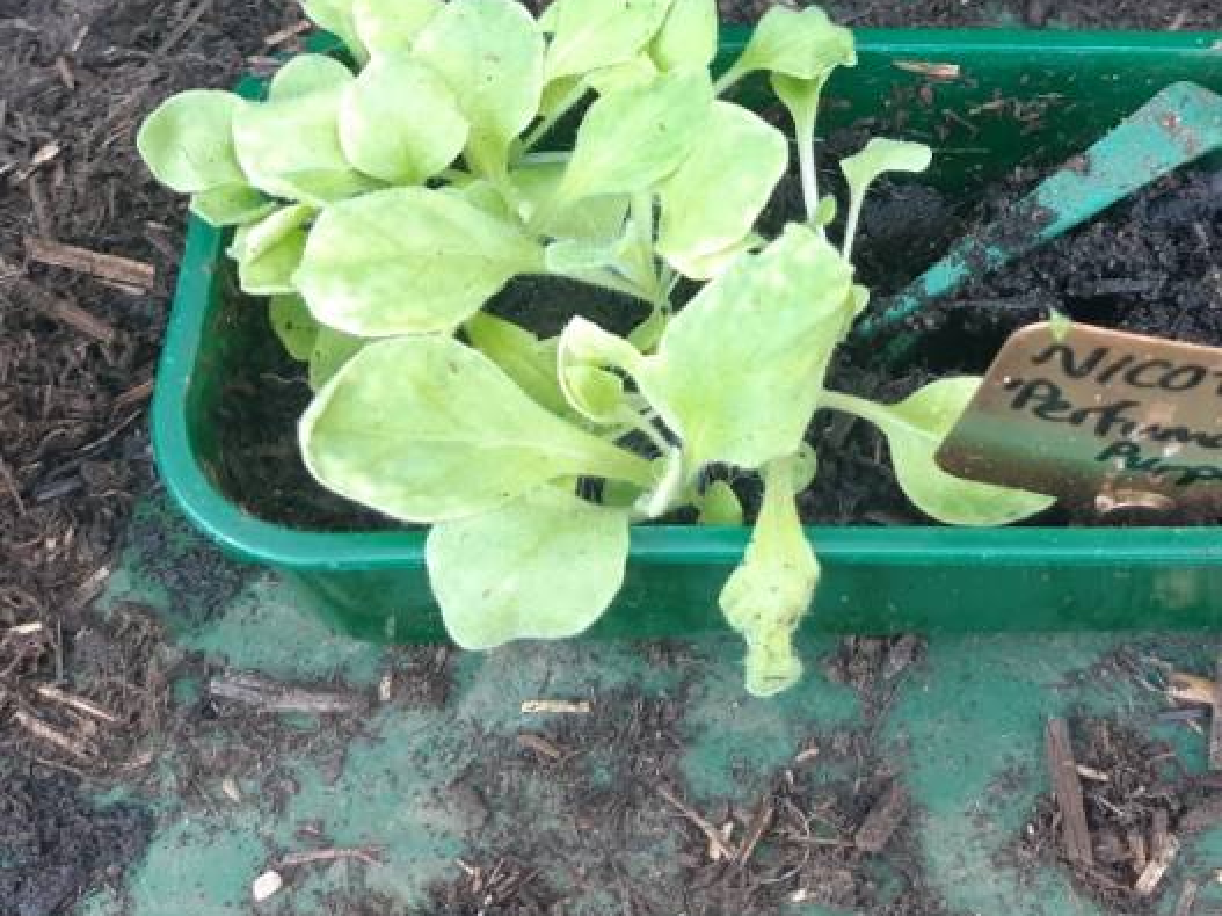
Compute the depth of the plant label @ (x=1197, y=425) in camera coordinates. (in inches) A rough figure will do. Answer in a sentence.
Its depth is about 18 inches.
I'd like the distance from the camera to the leaf @ (x=444, y=432). (in inches) A rough figure will do. Tell me briefly.
17 inches.
The surface at (x=826, y=302) is how far from the camera (inches)? A rough figure will do. Answer in a sentence.
That's 17 inches.
How much distance lies between the wood chip @ (x=284, y=694) and the plant label @ (x=1197, y=425), point to point (inches)? A rough figure will do. Answer in a sentence.
It's about 7 inches.
camera to the wood chip @ (x=284, y=694) distance pls
(in inches) A rough figure will do. Tell me briefly.
Looks like 21 inches.
